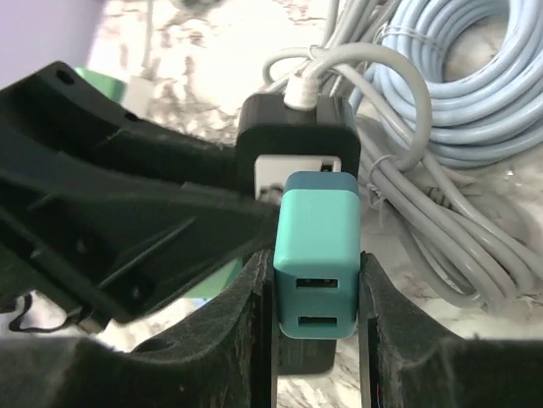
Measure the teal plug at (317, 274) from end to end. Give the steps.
Actual size ≈ 5.5 cm
Edges: (317, 172), (317, 338)
Apparent size = 338 − 172 = 166 px
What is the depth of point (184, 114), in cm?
44.8
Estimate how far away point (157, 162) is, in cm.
19.5
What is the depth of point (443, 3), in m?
0.219
